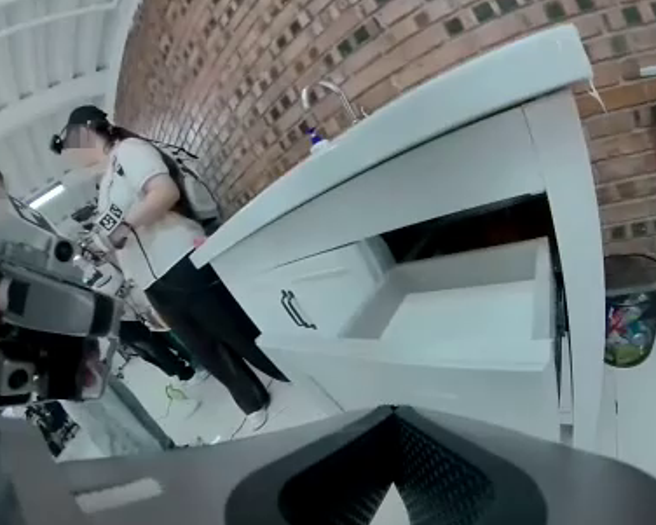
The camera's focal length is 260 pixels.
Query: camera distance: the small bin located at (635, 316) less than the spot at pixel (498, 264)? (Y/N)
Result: N.
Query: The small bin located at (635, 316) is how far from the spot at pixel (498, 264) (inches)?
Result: About 22 inches.
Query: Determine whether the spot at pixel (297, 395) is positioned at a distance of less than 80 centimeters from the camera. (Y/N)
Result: N.
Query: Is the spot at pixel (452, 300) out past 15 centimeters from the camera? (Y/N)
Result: Y.
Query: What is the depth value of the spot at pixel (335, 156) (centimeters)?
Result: About 32 centimeters.
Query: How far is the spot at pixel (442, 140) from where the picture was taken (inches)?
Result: About 10 inches.
